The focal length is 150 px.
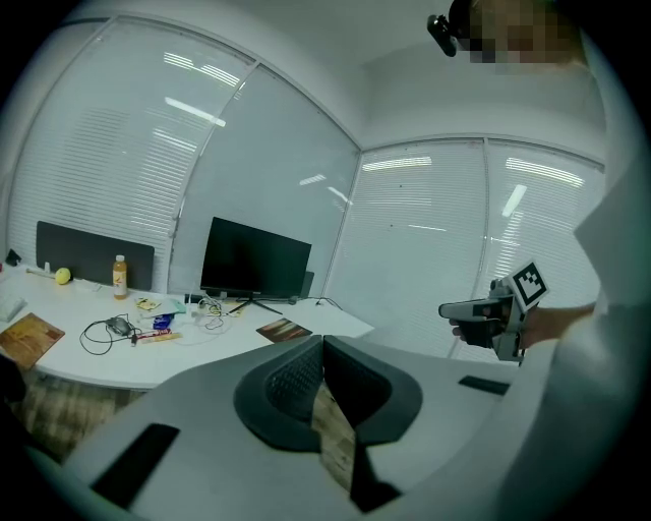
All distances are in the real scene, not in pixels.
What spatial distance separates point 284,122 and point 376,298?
1478 mm

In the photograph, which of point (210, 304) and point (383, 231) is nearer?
point (210, 304)

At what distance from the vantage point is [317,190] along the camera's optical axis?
1191 millimetres

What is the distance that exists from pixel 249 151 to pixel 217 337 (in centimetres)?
100.9

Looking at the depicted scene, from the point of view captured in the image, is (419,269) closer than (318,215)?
Yes

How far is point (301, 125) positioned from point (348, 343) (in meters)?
1.392

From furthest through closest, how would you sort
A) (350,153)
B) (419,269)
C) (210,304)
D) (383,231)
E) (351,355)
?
(350,153), (383,231), (419,269), (210,304), (351,355)

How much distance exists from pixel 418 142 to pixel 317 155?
0.910 meters

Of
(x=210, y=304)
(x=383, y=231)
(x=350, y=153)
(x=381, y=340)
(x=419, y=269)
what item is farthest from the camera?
(x=350, y=153)

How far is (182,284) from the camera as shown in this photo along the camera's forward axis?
2.202ft

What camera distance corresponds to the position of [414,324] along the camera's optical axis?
924 mm

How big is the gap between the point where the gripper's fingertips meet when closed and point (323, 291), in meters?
1.405

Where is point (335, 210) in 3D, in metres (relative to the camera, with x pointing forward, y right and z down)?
(1.371, 0.111, -0.474)

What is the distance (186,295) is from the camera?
580 millimetres

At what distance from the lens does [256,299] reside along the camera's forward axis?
0.985 meters

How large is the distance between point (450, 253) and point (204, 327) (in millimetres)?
1398

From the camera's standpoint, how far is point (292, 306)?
1074 mm

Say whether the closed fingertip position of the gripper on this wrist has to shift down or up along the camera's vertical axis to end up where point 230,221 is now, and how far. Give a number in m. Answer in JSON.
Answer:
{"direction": "up", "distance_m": 0.251}

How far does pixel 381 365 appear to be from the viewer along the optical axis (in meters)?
0.062

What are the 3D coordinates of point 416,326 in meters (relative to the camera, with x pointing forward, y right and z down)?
(0.911, 0.638, 0.442)

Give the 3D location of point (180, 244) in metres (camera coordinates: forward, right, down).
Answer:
(0.636, -0.750, -0.089)

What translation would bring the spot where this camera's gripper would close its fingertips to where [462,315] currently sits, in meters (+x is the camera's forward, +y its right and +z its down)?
(0.083, 0.220, 0.036)

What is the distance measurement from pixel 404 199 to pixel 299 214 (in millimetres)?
835

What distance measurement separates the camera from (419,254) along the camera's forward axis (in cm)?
97.4

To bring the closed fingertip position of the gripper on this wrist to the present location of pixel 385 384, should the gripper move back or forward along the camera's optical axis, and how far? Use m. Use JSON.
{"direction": "back", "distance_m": 0.057}

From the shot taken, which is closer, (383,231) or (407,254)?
(407,254)

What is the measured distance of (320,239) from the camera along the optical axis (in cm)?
133.0
